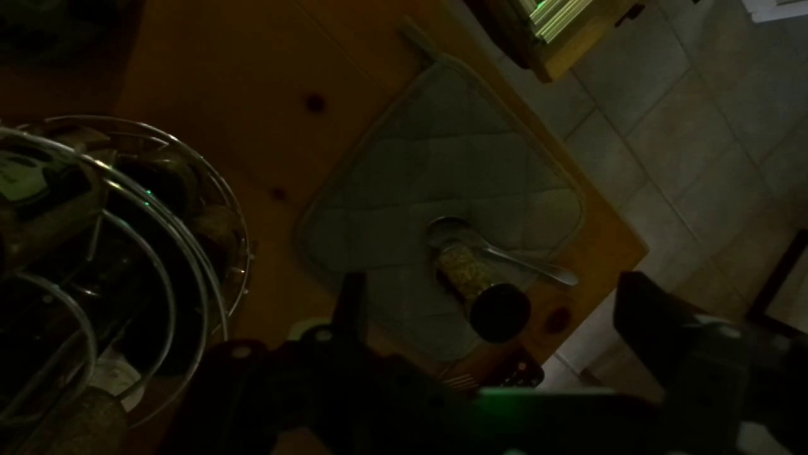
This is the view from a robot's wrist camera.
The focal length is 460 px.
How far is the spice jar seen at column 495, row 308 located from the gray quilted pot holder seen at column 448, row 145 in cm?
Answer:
13.7 centimetres
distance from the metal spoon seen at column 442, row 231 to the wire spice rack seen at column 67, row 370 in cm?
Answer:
26.6 centimetres
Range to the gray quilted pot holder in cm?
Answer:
38.0 centimetres
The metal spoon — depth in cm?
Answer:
39.3 centimetres
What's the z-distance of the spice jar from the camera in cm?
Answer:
33.5 centimetres
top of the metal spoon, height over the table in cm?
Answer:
1.8 centimetres
